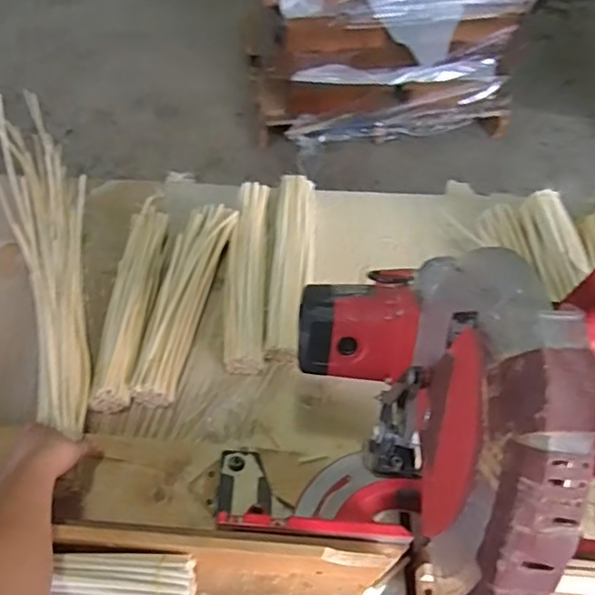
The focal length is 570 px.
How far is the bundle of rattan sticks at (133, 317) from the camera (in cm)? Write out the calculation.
Edge pixels: (157, 199), (105, 413)
Real span: about 35.6 cm
Apparent span = sqrt((157 - 105)^2 + (413 - 199)^2) = 220 px
Depth = focal length * real span / apparent span = 570 * 35.6 / 220 = 92.2 cm
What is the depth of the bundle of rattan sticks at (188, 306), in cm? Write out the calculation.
Edge pixels: (214, 205), (144, 407)
Real span: about 34.6 cm
Apparent span = sqrt((214 - 144)^2 + (407 - 205)^2) = 214 px
Depth = focal length * real span / apparent span = 570 * 34.6 / 214 = 92.2 cm
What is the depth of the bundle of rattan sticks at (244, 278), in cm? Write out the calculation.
Edge pixels: (250, 182), (241, 376)
Real span: about 31.7 cm
Apparent span = sqrt((250 - 241)^2 + (376 - 182)^2) = 194 px
Depth = focal length * real span / apparent span = 570 * 31.7 / 194 = 93.1 cm
